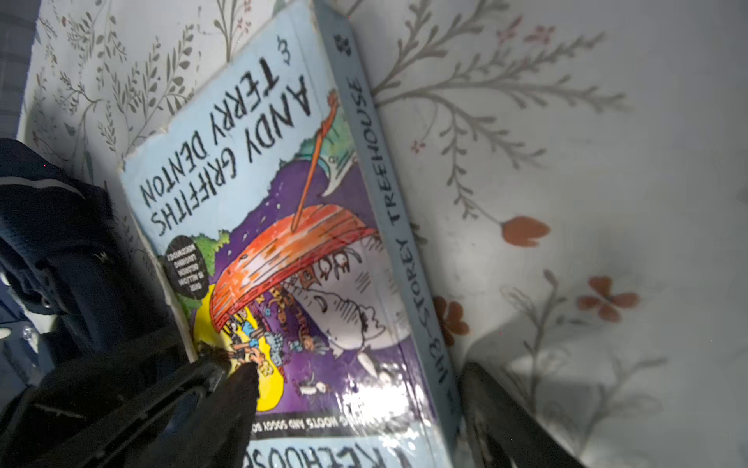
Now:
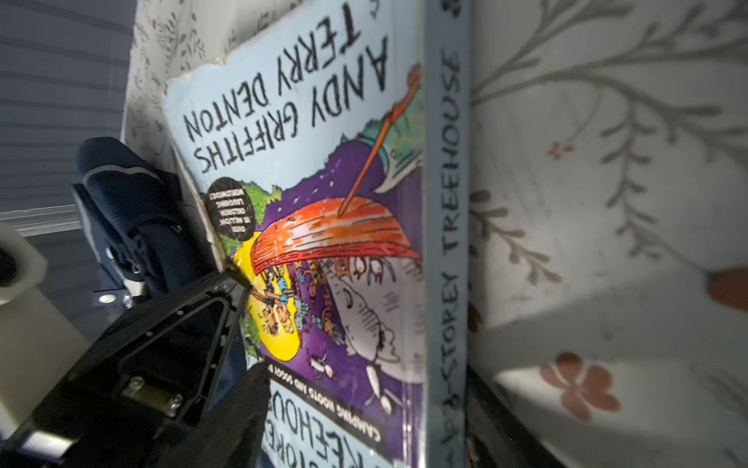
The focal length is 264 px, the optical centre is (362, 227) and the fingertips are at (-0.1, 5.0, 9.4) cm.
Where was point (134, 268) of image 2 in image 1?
[44, 301]
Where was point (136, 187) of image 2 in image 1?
[47, 204]
